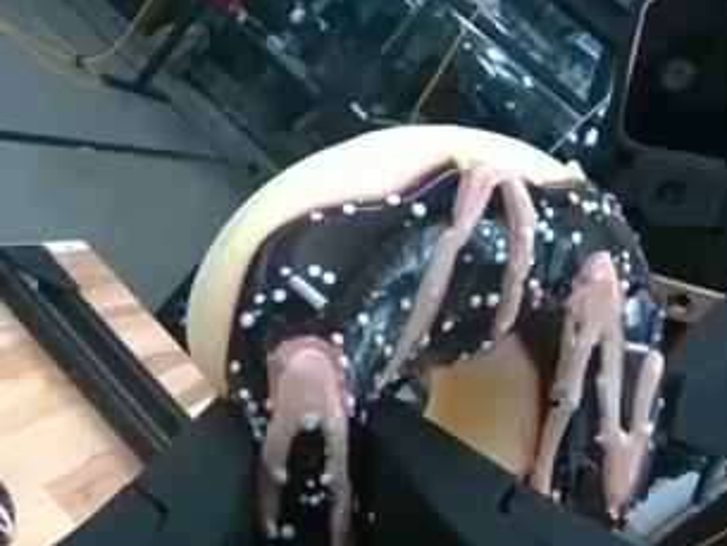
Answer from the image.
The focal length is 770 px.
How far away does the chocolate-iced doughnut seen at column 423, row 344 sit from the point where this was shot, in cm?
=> 10.1cm
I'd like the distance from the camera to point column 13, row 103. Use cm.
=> 347.2cm
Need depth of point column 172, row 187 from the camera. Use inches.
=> 164.6in
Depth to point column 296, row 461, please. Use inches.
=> 3.3in
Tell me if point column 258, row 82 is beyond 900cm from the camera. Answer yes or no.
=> no
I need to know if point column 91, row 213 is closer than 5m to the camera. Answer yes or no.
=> yes
